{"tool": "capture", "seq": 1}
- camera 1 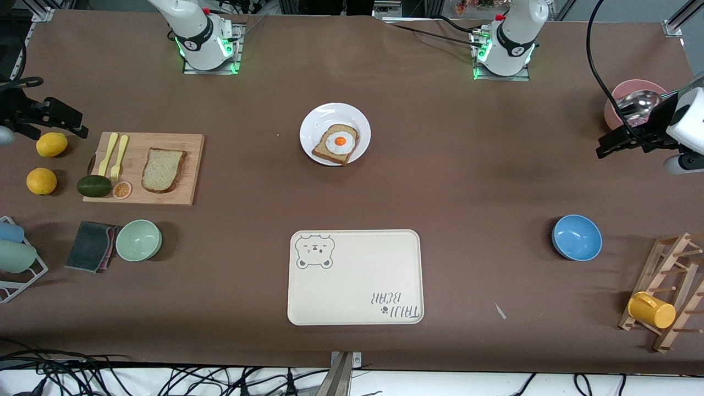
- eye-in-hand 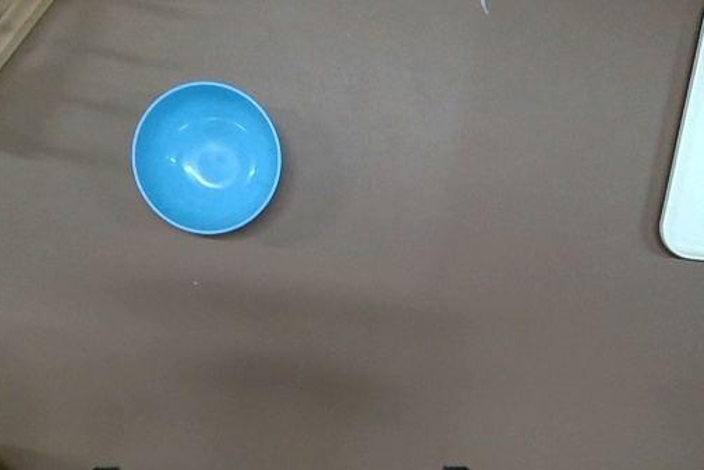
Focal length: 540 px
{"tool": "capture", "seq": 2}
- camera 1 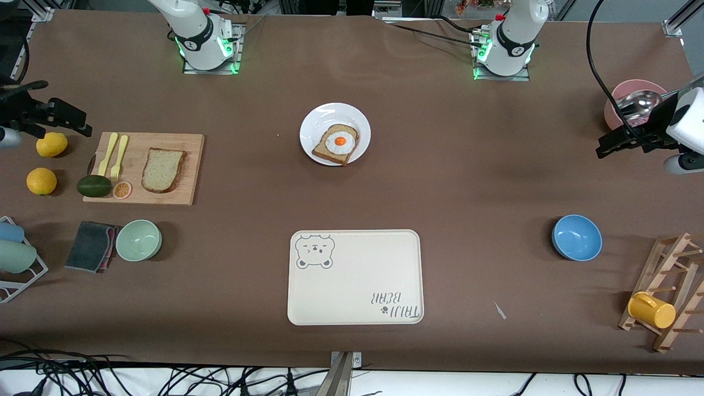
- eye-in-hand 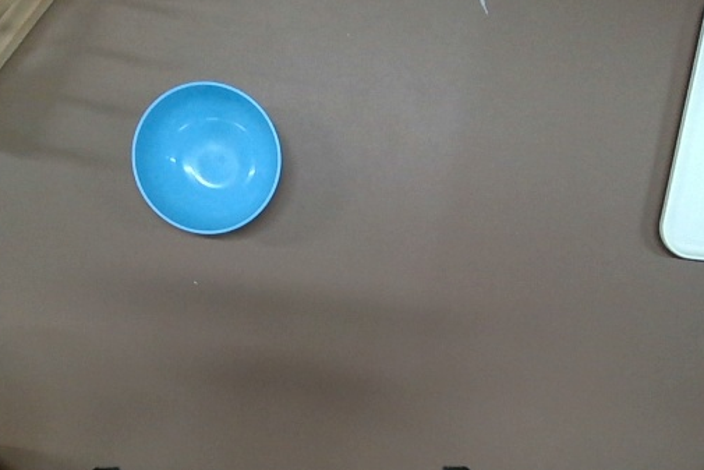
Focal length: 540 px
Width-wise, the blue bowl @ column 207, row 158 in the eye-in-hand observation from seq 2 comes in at 5.3in.
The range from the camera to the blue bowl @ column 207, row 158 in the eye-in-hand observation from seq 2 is 20.6in.
